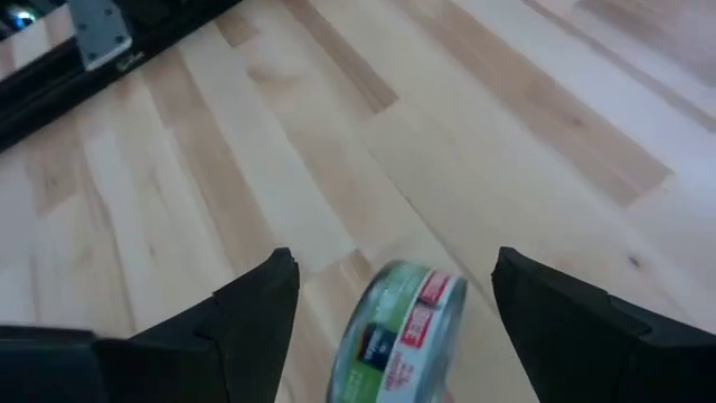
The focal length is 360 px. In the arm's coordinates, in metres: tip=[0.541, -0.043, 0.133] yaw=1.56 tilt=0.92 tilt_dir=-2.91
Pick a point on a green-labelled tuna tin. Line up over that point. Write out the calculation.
Green-labelled tuna tin: at (394, 356)
Spot straight below the gripper: (410, 292)
Gap right in the picture ≈ -0.006 m
Gap up in the picture ≈ -0.022 m
Picture right, in the arm's axes = (cos(yaw), sin(yaw)) = (cos(1.56), sin(1.56)) = (0.011, 1.000)
Picture up, in the arm's axes = (-sin(yaw), cos(yaw)) = (-1.000, 0.011)
Move = gap right × picture right + gap up × picture up = -0.006 × (0.011, 1.000) + (-0.022) × (-1.000, 0.011) = (0.022, -0.006) m
Goal = tip + move = (0.541, -0.043) + (0.022, -0.006) = (0.563, -0.049) m
Distance to move = √(0.022² + (-0.006)²) = 0.023 m
Lined up already (within 0.02 m)? 0.023 ≥ 0.02, so no
